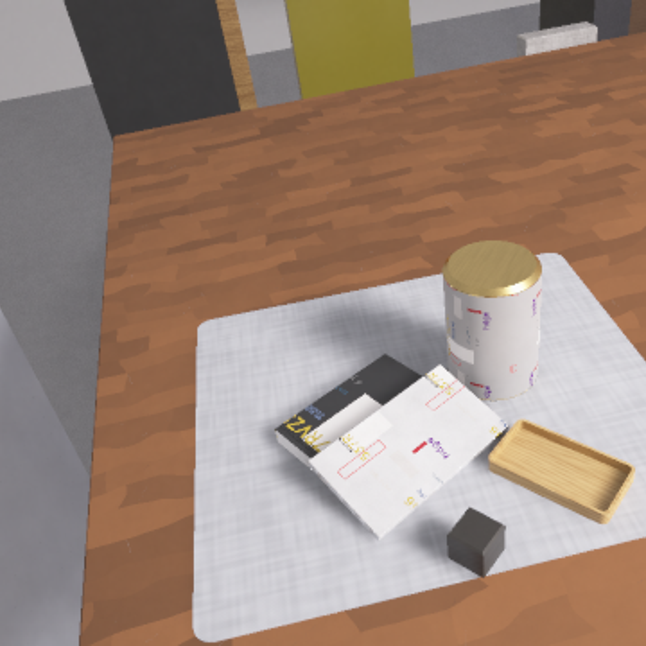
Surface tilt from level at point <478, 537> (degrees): 1
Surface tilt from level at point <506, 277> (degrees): 1
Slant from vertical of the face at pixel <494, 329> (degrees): 0
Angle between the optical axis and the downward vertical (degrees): 54
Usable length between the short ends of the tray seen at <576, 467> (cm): 8.7
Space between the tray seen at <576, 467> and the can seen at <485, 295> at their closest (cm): 3.0
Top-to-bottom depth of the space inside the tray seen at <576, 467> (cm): 0.9
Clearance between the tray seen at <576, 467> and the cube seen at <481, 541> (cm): 5.1
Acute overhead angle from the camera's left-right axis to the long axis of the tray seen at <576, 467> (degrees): 41
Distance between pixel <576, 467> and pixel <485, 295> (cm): 13.9
